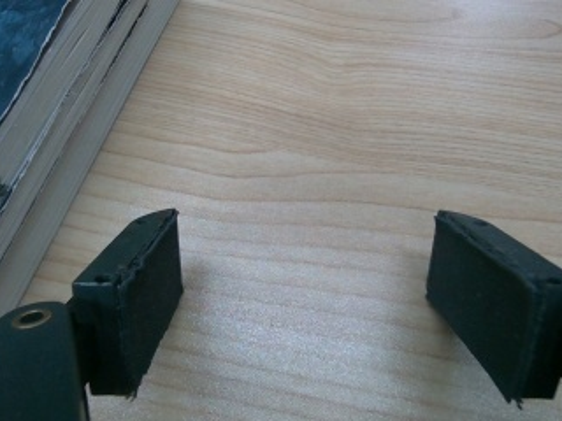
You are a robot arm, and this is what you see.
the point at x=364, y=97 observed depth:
143 millimetres.
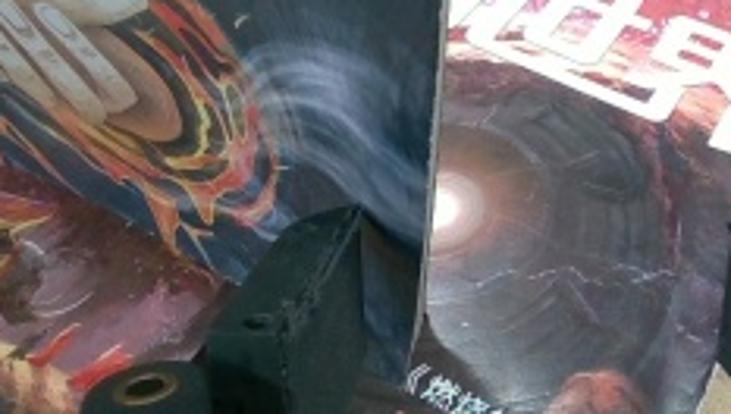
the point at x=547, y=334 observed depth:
126 millimetres.
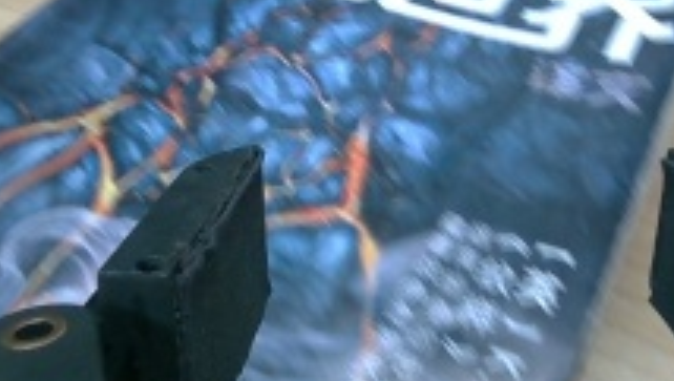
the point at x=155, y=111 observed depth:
182 millimetres.
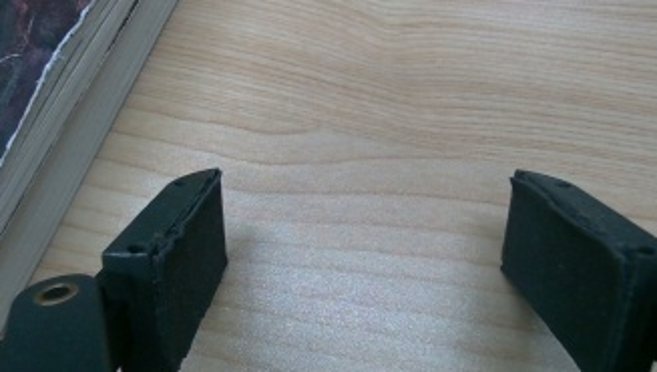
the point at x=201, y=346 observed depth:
97 millimetres.
